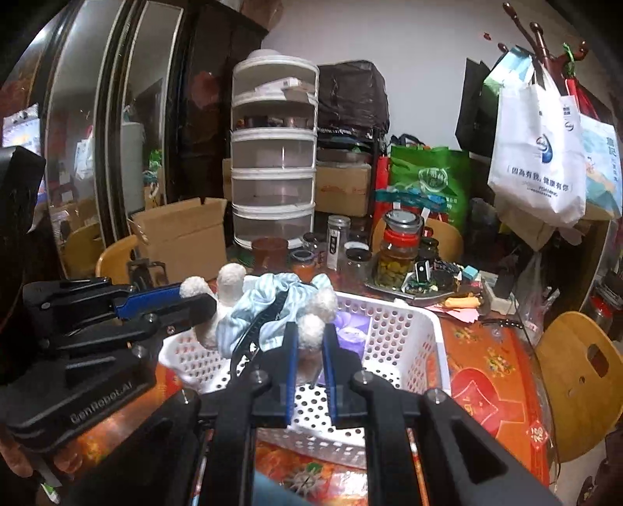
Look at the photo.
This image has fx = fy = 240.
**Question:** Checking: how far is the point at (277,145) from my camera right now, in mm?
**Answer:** Around 526mm

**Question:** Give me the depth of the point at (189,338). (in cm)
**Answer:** Around 26.0cm

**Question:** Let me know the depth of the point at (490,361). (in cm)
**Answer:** Around 34.3cm

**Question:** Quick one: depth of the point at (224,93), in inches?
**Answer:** Around 37.8in

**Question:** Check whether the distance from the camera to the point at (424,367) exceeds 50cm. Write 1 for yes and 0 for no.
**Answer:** 0

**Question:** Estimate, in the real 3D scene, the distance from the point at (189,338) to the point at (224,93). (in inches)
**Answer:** Around 49.5in

